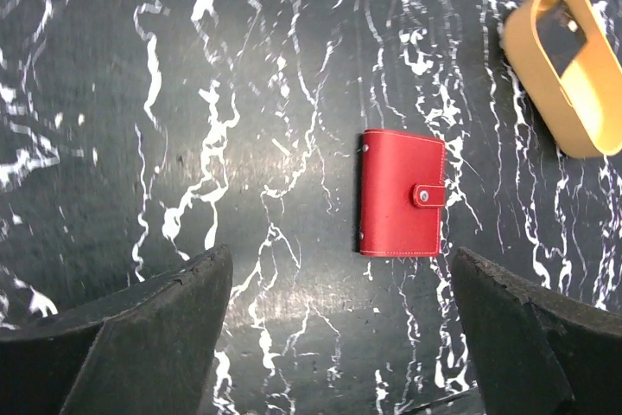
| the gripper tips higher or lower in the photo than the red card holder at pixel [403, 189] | Lower |
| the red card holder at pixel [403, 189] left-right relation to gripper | Right |
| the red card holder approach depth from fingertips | 5.2 inches |
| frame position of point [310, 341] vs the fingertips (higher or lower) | Lower |
